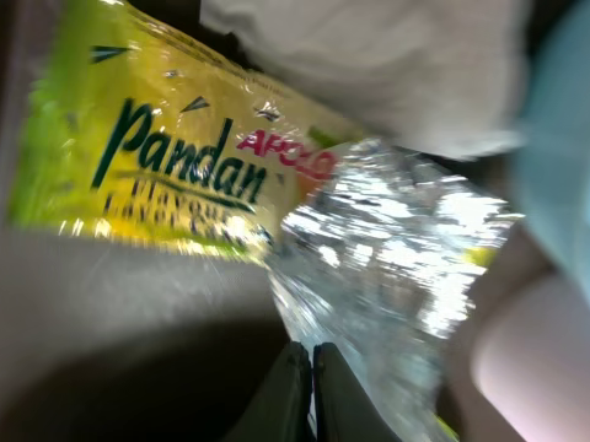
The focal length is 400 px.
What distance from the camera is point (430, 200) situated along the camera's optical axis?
0.396 feet

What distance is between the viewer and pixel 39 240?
114mm

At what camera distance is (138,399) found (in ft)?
0.46

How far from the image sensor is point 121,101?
0.297 feet

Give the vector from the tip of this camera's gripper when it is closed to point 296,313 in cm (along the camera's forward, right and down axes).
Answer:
(3.1, -0.1, -0.5)

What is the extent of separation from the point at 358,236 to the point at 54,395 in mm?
115

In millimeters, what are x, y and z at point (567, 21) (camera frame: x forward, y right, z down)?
(104, 73, -54)

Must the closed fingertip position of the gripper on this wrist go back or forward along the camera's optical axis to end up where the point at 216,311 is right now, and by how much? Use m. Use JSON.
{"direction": "forward", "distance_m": 0.037}

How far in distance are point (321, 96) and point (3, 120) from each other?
8.0cm

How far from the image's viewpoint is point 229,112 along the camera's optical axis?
100 mm

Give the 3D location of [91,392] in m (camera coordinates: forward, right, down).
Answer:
(0.137, -0.069, 0.058)

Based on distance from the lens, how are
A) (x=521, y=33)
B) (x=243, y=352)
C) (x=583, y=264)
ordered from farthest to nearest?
(x=243, y=352), (x=521, y=33), (x=583, y=264)

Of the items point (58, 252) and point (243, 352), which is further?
point (243, 352)

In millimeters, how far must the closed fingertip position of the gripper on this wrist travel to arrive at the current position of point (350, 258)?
40

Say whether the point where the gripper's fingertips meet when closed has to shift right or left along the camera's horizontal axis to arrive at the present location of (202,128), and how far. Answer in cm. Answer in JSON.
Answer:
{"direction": "left", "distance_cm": 2.5}

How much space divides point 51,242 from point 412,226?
4.18 inches

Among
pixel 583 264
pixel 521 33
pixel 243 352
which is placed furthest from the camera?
pixel 243 352

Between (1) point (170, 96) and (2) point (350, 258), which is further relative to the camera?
(2) point (350, 258)

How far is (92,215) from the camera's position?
97 millimetres

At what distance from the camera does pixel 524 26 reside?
0.11 meters

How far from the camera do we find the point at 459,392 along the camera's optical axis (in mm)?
166

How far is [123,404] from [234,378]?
39 millimetres

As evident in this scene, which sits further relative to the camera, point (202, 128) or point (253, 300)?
point (253, 300)

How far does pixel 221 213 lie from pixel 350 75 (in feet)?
0.16

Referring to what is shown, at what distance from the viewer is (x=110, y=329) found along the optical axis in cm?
12.9

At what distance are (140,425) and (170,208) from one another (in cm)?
9.2

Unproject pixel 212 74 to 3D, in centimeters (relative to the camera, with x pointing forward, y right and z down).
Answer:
(9.6, -2.0, -3.5)
